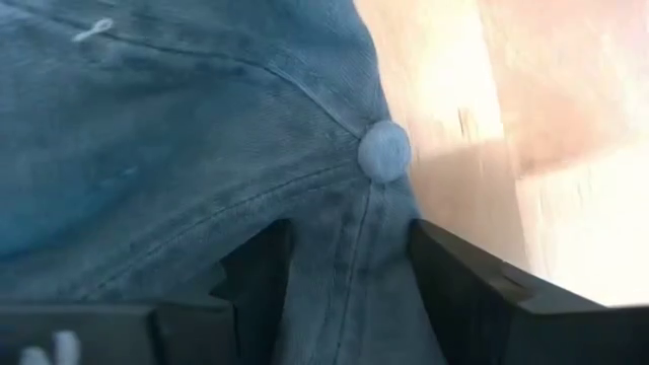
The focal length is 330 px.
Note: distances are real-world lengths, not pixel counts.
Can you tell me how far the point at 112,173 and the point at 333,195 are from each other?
6.6 centimetres

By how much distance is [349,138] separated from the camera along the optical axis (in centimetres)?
10.1

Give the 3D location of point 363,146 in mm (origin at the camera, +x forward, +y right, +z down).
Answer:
(99, 12, -11)

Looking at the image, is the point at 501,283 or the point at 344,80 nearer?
the point at 501,283

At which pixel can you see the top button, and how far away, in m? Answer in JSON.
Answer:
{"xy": [383, 152], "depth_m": 0.098}

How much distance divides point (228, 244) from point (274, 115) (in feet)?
0.135

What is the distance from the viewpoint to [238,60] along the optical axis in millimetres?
99

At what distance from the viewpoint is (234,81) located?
0.328ft

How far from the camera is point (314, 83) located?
0.102 meters

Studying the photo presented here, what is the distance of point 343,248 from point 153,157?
6.3 cm

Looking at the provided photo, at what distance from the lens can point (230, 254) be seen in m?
0.077

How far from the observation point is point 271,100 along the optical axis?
101 millimetres

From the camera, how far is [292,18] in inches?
3.85

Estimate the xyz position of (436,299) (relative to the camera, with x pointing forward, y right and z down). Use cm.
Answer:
(8.8, 3.0, 3.1)

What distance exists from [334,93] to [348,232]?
0.140 ft

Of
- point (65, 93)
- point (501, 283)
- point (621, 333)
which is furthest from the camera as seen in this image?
point (65, 93)

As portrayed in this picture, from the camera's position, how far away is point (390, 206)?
0.101 meters

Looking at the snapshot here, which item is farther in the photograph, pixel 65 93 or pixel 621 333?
pixel 65 93
